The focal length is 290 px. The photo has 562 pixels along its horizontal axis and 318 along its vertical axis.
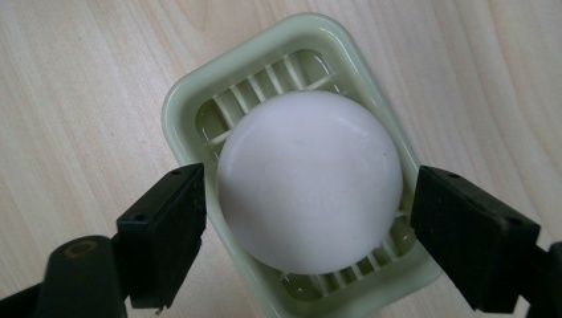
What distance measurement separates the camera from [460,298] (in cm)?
15.0

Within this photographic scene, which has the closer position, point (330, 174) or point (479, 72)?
point (330, 174)

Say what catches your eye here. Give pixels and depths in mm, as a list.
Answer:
- round white soap bar (310,182): 94 mm
- pale green slatted soap dish (192,100): 117 mm

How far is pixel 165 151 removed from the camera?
0.493 feet

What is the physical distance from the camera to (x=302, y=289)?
0.132m

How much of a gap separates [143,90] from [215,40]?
0.045 metres

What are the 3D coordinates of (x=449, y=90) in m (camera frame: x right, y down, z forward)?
(0.084, -0.034, 0.143)

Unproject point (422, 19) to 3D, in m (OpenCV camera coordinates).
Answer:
(0.070, -0.069, 0.141)

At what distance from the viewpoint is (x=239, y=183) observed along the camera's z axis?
0.316 feet

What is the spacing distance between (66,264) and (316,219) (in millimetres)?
66

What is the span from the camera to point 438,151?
5.72 inches

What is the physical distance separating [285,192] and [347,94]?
5.4 cm

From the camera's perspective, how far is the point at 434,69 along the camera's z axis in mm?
142

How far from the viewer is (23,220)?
0.155 m

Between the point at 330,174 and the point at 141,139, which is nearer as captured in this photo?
the point at 330,174

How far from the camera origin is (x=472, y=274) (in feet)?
0.224

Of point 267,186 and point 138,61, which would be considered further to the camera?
point 138,61

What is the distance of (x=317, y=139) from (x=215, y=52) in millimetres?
84
